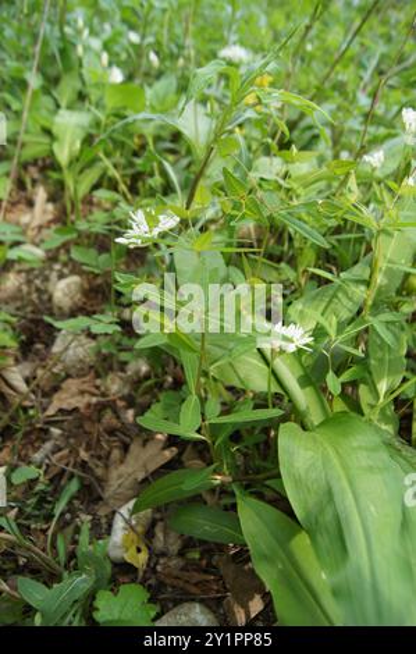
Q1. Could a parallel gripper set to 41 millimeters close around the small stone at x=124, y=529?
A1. Yes.

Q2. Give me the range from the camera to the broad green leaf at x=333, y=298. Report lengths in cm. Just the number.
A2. 75.1

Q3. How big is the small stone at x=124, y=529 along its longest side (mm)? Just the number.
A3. 50

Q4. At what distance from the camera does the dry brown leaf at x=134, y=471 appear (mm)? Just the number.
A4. 774

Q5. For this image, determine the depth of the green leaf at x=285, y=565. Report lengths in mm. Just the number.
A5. 623

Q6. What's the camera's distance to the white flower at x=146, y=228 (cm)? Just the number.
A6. 65.9

